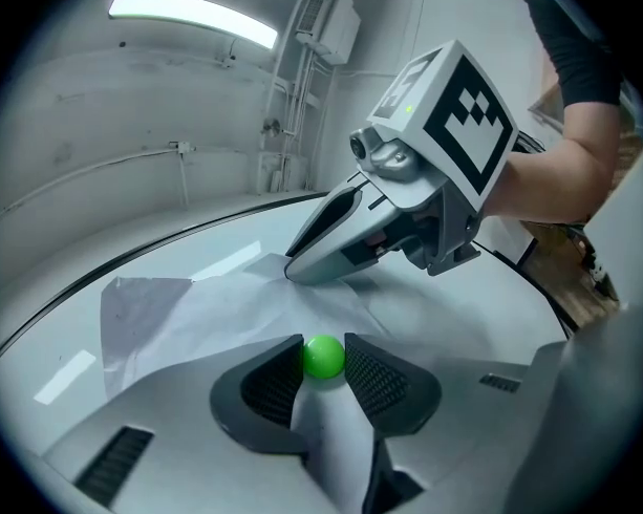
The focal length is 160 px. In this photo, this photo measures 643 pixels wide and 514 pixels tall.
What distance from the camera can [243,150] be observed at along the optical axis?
1.377 m

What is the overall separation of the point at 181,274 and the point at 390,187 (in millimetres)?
189

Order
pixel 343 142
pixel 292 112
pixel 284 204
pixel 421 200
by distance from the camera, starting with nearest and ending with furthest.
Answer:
pixel 421 200 < pixel 284 204 < pixel 292 112 < pixel 343 142

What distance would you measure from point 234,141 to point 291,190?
979 millimetres

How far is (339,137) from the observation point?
1.851 meters

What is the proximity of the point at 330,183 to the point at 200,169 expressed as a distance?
1.671 meters

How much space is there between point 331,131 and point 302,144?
1.489 feet

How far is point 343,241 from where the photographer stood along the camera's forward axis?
0.350ft

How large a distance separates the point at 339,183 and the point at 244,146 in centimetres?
131.5

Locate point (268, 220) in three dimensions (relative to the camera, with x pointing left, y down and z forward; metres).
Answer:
(0.080, -0.054, 0.226)

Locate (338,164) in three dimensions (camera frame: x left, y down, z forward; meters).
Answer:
(-0.234, -1.302, 2.022)

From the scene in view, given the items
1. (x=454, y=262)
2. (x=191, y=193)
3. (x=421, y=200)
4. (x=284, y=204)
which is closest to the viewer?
(x=421, y=200)

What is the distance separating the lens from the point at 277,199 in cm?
163.0

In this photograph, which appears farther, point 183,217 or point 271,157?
point 271,157

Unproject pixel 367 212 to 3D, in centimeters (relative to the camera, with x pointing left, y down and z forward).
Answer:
(-3.0, -3.0, 10.0)

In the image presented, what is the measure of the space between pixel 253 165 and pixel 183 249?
1752 millimetres

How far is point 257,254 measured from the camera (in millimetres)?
166

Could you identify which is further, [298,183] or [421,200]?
[298,183]

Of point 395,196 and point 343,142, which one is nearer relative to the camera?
point 395,196

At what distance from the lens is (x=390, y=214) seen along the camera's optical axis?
88mm

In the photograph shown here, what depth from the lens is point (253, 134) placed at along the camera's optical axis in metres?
1.354

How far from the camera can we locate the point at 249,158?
4.653 feet

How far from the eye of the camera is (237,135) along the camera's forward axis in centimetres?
124.0
